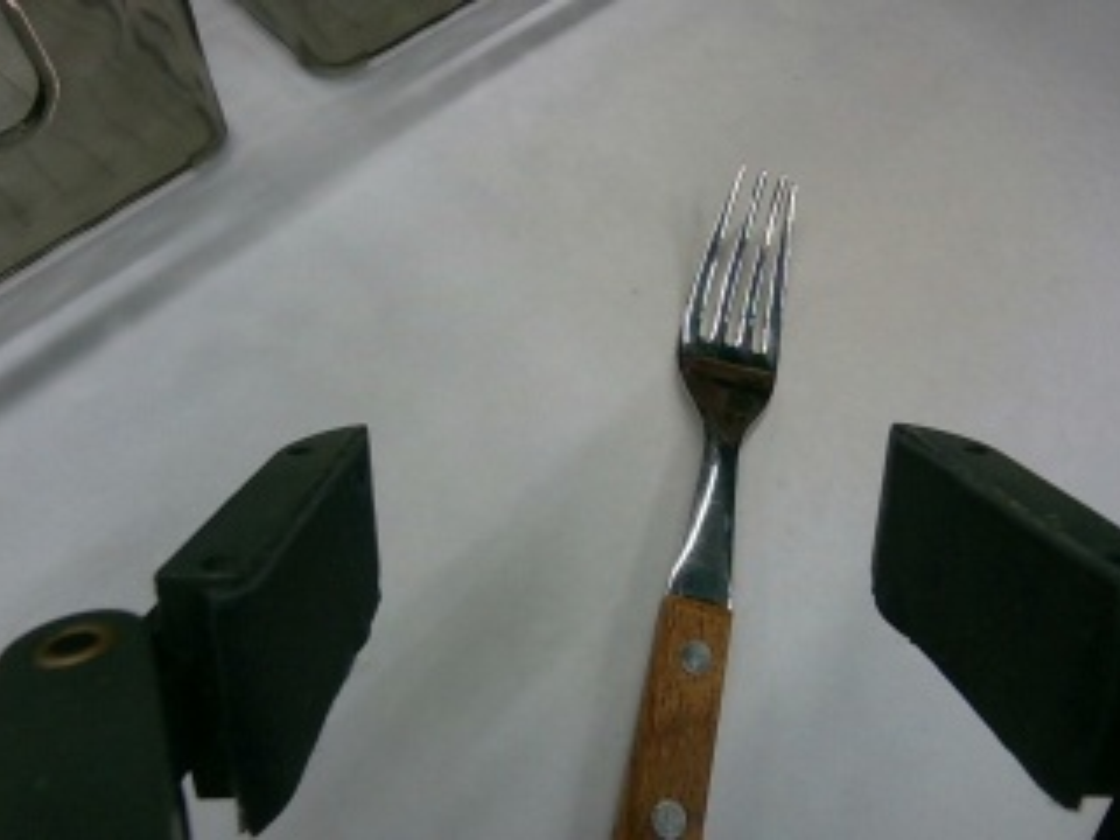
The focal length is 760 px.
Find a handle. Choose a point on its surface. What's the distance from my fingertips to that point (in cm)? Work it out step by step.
Where the fingertips would meet: at (635, 464), depth ≈ 11.2 cm
Handle: at (666, 778), depth ≈ 12.7 cm
Ahead = object depth − fingertip depth = 12.7 − 11.2 = 1.5 cm
Right of the fingertips ≈ 0.7 cm
Down from the fingertips ≈ 5.4 cm
Straight-line distance = √(ahead² + right² + down²) = √(1.5² + 0.7² + 5.4²) = 5.6 cm
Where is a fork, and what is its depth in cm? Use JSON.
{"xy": [733, 306], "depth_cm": 18.5}
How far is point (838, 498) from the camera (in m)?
0.167
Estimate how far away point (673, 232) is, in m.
0.193
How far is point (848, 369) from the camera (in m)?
0.182
